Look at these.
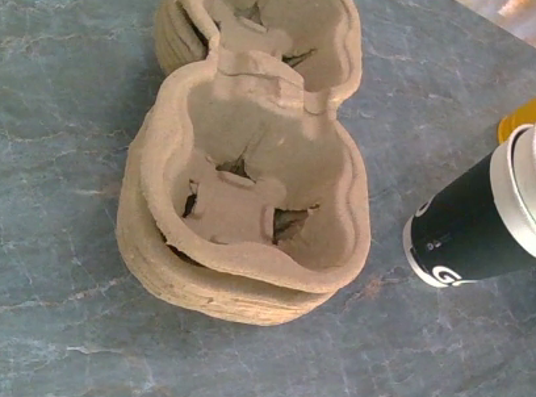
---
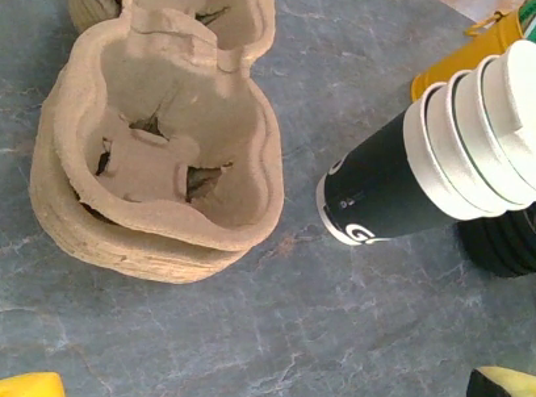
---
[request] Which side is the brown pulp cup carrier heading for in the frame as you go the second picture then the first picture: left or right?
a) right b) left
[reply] a
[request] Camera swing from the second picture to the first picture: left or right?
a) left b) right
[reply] a
